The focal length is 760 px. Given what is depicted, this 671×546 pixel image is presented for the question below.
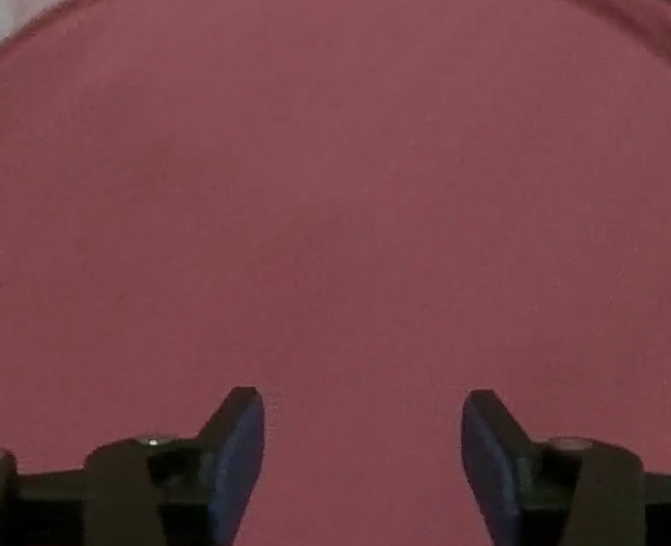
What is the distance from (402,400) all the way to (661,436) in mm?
93

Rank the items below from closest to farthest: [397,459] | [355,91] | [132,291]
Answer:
1. [397,459]
2. [132,291]
3. [355,91]

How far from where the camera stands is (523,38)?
13.64 inches

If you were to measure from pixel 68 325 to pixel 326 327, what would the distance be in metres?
0.096

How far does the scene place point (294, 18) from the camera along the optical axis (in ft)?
1.171

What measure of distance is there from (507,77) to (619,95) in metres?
0.052

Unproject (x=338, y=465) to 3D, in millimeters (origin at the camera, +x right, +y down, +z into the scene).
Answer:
(1, 63, 249)

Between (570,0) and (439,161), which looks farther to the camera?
(570,0)

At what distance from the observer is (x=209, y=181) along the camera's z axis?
0.308 metres

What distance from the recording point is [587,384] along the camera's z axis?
0.862 ft

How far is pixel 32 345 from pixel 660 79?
0.295m

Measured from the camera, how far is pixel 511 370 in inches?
10.46

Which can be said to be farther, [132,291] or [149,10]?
[149,10]

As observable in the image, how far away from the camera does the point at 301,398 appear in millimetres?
262

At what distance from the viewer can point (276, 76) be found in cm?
33.7

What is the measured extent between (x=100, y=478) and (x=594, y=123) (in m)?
0.285

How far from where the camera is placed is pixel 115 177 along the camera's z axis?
1.021 ft

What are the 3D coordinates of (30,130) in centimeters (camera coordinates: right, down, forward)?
(-13.7, -6.2, 32.6)

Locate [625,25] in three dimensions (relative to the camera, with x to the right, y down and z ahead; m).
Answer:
(0.142, -0.121, 0.351)

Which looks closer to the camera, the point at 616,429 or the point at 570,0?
the point at 616,429

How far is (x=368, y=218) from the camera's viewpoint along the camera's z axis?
297mm

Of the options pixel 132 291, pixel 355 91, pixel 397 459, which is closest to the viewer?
pixel 397 459

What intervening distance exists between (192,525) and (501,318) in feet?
0.656
